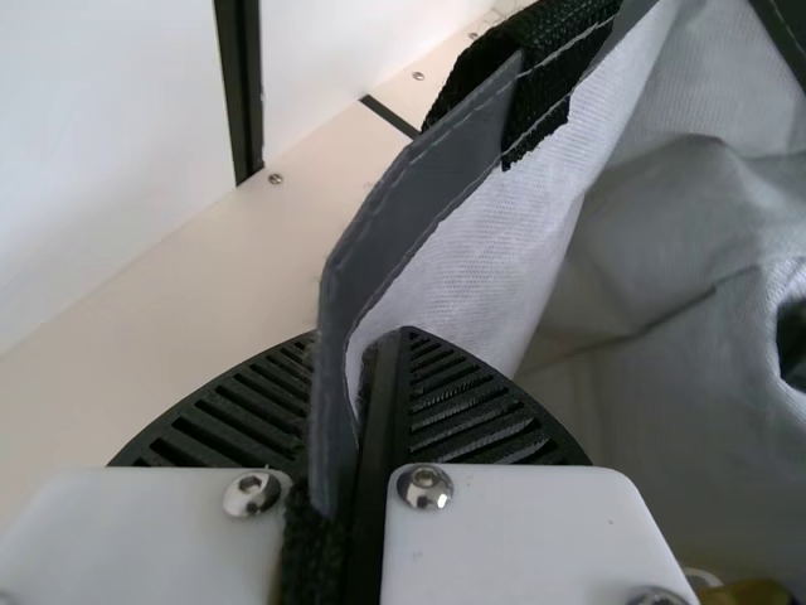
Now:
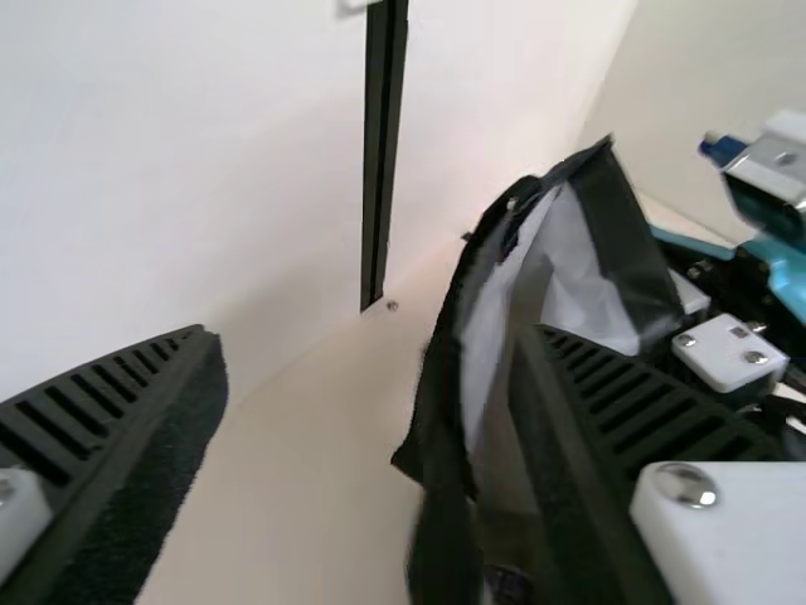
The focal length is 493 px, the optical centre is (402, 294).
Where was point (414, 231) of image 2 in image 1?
[298, 85]
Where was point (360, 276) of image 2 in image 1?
[230, 145]
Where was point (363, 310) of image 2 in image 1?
[239, 184]
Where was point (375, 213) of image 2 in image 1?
[239, 51]
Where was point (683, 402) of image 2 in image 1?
on the gripper
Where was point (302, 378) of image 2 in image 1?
[162, 265]
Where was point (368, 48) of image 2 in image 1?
out of view
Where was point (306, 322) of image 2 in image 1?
[158, 194]
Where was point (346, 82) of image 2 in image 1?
out of view
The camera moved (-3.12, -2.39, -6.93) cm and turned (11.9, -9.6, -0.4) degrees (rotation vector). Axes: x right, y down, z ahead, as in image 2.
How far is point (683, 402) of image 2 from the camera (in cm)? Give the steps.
Match in image 1: it moves with the camera, so can't triangulate
Estimated depth ~ 8.4 cm
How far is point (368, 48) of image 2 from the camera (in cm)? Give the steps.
Match in image 1: out of view, so can't triangulate
Estimated depth ~ 35.4 cm
